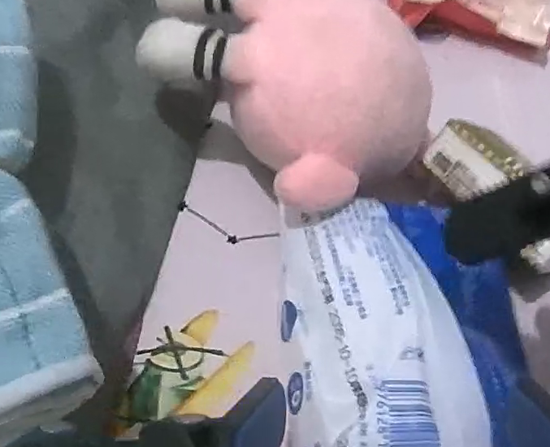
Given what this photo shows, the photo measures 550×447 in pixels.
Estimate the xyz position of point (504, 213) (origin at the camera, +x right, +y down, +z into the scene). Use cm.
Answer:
(5.4, -0.3, 13.6)

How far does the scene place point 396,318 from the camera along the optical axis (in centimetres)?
18.5

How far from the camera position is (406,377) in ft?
0.569

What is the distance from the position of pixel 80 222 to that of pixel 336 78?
105mm

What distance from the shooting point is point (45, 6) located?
0.775ft

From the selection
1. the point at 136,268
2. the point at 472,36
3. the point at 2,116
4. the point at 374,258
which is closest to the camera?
the point at 2,116

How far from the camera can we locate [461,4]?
0.351 meters

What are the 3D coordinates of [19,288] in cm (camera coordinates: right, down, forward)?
(-7.1, 1.7, 15.5)

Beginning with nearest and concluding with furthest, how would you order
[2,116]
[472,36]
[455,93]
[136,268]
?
[2,116] → [136,268] → [455,93] → [472,36]

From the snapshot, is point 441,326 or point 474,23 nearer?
point 441,326

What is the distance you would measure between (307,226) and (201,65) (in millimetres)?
71

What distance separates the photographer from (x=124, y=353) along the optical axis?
8.10 inches

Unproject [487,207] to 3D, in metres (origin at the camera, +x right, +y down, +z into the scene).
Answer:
(0.051, -0.004, 0.140)

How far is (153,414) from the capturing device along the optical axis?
19.4 centimetres

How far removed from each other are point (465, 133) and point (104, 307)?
0.162 meters

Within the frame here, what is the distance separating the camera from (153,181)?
24.1cm

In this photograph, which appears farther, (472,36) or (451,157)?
(472,36)

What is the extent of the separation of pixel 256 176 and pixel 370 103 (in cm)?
7.0

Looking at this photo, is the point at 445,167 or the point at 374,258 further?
the point at 445,167

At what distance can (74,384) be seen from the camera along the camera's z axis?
15.2 centimetres

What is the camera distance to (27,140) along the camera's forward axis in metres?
0.185

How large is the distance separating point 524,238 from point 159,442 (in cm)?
9.5

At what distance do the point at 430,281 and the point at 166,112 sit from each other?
0.134 metres
